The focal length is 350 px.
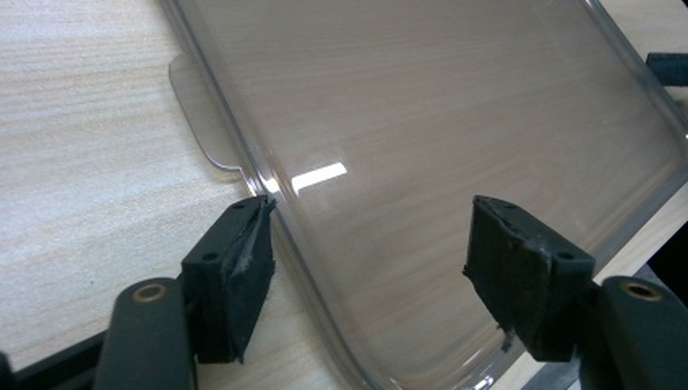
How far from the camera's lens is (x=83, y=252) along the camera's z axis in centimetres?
9.0

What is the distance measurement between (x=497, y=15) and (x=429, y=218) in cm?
15.8

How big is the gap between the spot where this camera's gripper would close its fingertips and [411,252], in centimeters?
2.7

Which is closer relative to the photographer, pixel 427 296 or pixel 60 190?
pixel 60 190

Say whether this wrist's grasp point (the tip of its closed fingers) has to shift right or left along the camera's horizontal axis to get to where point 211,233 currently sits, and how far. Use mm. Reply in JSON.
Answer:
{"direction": "left", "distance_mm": 38}

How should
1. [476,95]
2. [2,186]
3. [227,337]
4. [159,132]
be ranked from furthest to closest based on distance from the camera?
[476,95] → [159,132] → [2,186] → [227,337]

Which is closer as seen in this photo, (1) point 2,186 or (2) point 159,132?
(1) point 2,186

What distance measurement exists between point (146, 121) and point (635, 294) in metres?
0.126

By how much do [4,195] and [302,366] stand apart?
0.293 ft

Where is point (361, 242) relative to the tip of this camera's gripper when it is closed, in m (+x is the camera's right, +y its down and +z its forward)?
(-0.004, 0.009, 0.010)

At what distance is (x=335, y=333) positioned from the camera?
109 millimetres

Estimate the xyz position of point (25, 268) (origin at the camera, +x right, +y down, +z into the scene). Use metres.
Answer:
(-0.077, 0.018, 0.084)

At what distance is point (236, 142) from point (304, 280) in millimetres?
51

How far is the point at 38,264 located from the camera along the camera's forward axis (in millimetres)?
85

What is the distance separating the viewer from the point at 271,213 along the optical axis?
10.5 cm

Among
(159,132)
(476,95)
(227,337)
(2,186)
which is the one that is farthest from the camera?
(476,95)

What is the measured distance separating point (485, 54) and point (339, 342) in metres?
0.174

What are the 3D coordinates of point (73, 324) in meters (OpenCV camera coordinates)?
(-0.065, 0.031, 0.084)

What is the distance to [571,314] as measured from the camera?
64mm

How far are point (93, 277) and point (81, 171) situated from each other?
0.029 metres

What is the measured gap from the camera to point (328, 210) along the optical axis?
0.123m

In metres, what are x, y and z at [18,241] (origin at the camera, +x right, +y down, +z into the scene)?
(-0.079, 0.011, 0.085)

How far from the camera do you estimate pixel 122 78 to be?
0.109 m

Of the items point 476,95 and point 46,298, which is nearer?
point 46,298

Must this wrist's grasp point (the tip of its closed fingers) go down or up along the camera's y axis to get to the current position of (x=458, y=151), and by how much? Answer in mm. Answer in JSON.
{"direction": "up", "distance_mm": 27}

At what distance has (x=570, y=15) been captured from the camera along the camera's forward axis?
265 mm

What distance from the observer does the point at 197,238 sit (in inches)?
4.04
